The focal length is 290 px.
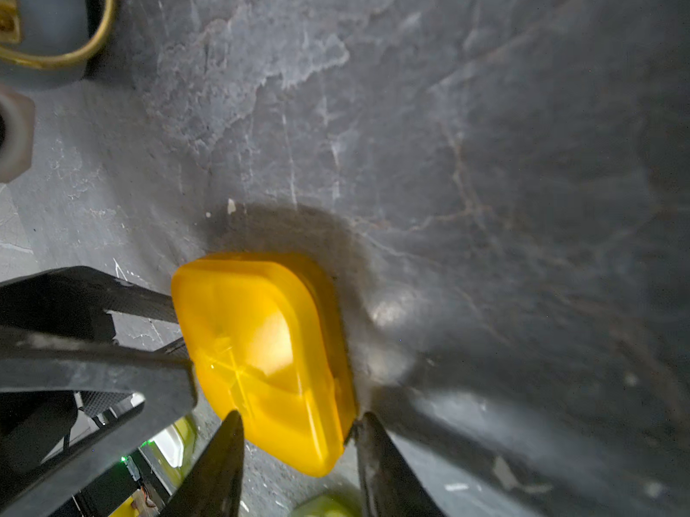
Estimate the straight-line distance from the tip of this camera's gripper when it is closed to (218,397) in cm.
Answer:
3.9

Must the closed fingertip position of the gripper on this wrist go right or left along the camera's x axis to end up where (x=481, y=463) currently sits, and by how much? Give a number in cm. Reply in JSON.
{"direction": "right", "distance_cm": 5.1}

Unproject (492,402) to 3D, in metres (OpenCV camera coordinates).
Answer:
(0.037, 0.034, 0.080)

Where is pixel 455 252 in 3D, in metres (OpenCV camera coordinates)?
(0.025, -0.001, 0.072)

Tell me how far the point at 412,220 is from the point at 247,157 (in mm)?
59

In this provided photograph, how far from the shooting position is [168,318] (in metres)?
0.127

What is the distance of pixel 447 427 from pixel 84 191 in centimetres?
25.8

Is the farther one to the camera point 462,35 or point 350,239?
point 350,239

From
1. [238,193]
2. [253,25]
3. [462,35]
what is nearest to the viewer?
[462,35]

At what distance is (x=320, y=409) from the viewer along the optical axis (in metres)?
0.087

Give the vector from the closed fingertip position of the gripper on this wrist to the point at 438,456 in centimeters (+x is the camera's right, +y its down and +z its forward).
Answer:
(4.2, 0.6, 0.1)

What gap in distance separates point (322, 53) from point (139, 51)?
3.56 inches

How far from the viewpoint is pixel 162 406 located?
8.5 centimetres

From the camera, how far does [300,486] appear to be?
15.0 centimetres

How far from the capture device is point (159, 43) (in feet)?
0.327

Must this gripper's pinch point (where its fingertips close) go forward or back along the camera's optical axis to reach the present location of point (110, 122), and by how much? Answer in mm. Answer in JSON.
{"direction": "forward", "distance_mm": 43}

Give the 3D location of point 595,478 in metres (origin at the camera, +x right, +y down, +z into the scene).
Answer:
(0.055, 0.046, 0.074)

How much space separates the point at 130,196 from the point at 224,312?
116 millimetres

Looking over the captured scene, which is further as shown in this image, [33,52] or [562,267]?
[33,52]

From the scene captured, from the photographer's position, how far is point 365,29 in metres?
0.066

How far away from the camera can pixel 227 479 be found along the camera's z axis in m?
0.068

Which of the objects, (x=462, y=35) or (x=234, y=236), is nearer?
(x=462, y=35)

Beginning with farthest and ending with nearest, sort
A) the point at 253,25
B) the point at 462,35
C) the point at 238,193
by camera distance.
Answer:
the point at 238,193 → the point at 253,25 → the point at 462,35

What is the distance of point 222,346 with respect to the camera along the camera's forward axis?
9.6 cm

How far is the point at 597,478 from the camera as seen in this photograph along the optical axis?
7.3cm

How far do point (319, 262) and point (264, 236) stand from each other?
0.082 ft

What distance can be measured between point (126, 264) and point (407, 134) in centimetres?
20.8
